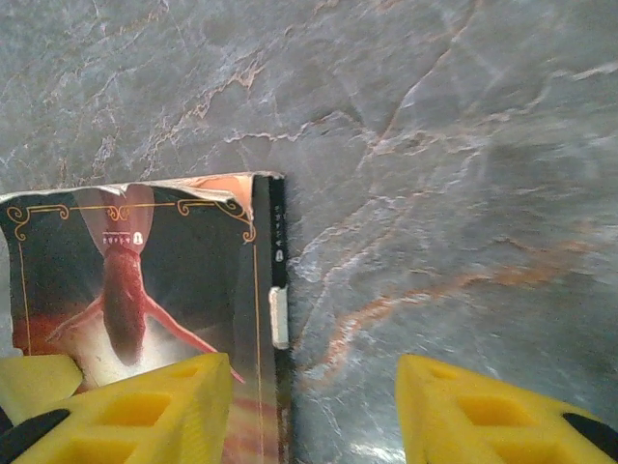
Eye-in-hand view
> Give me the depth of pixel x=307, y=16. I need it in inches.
4.7 in
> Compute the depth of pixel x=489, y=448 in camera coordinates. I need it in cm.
5.5 cm
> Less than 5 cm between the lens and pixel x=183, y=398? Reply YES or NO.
NO
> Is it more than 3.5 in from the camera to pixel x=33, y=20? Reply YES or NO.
YES
